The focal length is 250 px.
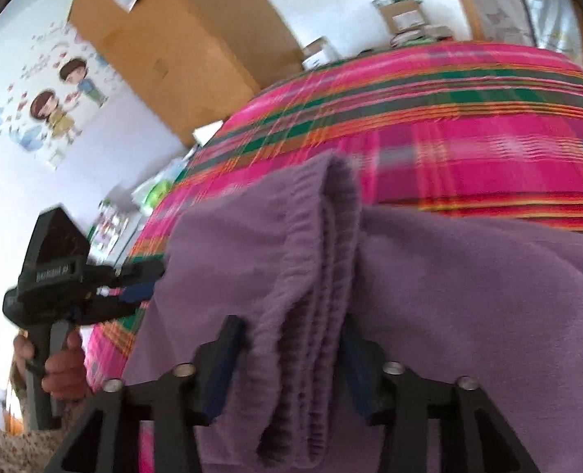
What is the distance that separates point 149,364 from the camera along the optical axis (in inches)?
5.99

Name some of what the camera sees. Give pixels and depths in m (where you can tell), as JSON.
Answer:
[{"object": "bed", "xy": [478, 97], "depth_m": 0.178}, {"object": "large cardboard box", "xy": [178, 48]}]

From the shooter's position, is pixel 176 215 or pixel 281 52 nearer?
pixel 176 215

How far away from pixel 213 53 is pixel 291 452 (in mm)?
1242

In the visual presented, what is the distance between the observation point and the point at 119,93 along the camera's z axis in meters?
1.153

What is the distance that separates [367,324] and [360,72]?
16.19 inches

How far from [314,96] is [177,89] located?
1166 mm

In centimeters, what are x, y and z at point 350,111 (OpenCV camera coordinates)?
(7.0, -15.1, 27.1)

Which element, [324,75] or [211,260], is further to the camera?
[324,75]

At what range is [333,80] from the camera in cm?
37.7

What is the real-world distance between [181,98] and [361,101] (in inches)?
50.98

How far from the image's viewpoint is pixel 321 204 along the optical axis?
0.371 feet

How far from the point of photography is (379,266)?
4.44 inches

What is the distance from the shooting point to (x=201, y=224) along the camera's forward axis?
0.530ft

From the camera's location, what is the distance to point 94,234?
1.070 m

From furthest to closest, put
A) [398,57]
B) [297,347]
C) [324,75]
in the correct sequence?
[324,75]
[398,57]
[297,347]

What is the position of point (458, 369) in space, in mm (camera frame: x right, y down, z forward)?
(67, 52, 74)

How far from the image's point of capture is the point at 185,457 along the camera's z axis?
0.036 m
